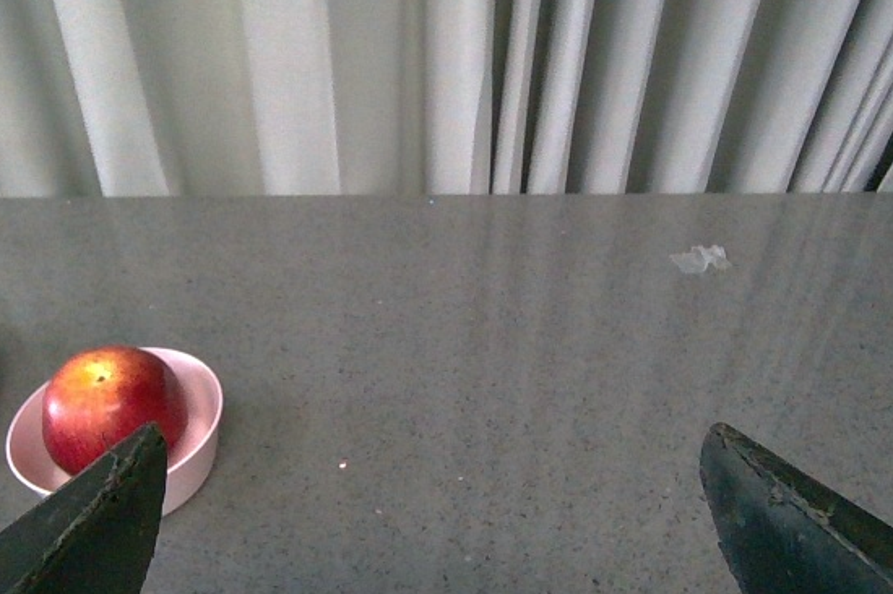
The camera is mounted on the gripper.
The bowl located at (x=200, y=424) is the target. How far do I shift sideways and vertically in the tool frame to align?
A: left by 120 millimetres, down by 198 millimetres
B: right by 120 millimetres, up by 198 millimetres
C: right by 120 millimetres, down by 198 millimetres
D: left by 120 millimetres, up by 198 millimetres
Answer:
A
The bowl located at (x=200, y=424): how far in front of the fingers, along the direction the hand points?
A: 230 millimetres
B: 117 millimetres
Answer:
A
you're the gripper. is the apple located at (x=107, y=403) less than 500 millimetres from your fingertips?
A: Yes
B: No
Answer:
A
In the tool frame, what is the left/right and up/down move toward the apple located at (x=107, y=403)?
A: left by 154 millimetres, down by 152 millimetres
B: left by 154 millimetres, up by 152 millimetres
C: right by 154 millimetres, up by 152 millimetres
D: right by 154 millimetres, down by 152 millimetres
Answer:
A
